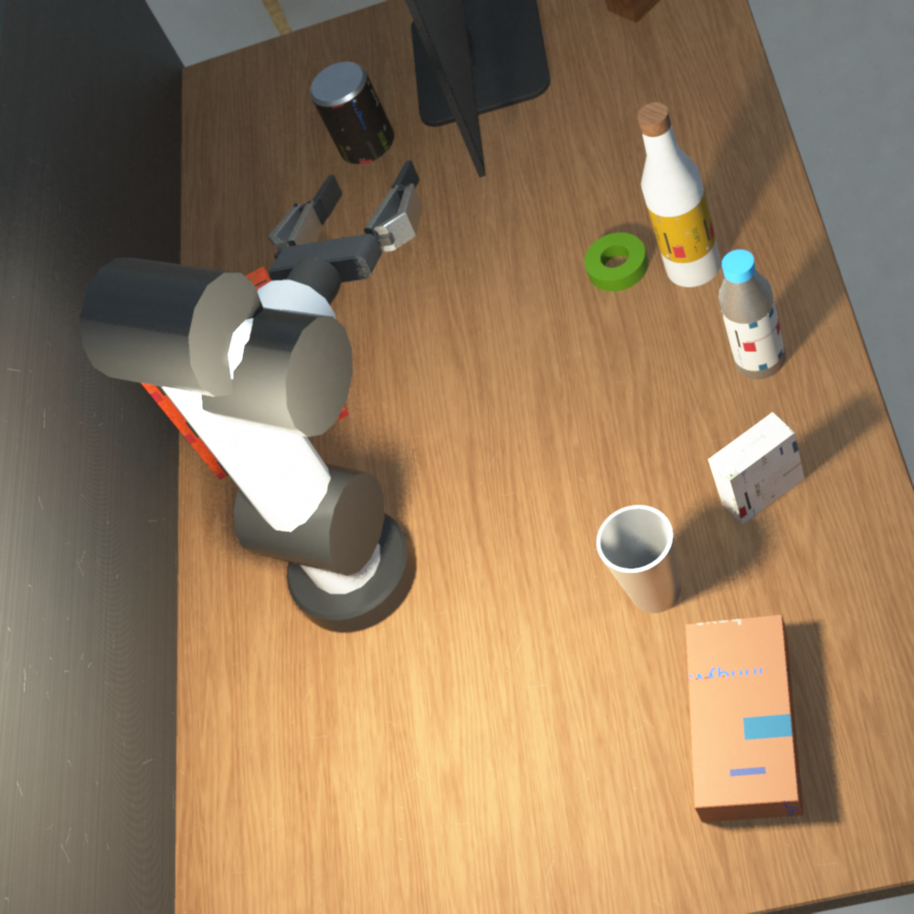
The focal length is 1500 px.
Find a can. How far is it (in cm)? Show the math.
Pixel: (352, 112)
Opposite edges: (329, 66), (376, 160)
Span in the image = sqrt((376 - 329)^2 + (160 - 66)^2) = 105 px
Actual span: about 12.7 cm
Distance from the camera = focal length * actual span / span in the image = 1500 * 12.7 / 105 = 181.4 cm
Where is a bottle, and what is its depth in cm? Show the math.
Pixel: (676, 203)
Opposite edges: (646, 202), (702, 186)
Span in the image = sqrt((702 - 646)^2 + (202 - 186)^2) = 58 px
Actual span: about 5.8 cm
Distance from the camera = focal length * actual span / span in the image = 1500 * 5.8 / 58 = 150.0 cm
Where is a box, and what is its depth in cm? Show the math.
Pixel: (742, 720)
Opposite edges: (731, 619), (749, 818)
Span in the image = sqrt((749 - 731)^2 + (818 - 619)^2) = 200 px
Actual span: about 17.7 cm
Distance from the camera = focal length * actual span / span in the image = 1500 * 17.7 / 200 = 132.8 cm
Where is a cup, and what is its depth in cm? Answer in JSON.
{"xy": [639, 548], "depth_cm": 141.2}
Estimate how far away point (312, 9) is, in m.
3.499
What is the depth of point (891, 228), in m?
2.649
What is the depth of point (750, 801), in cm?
125.4
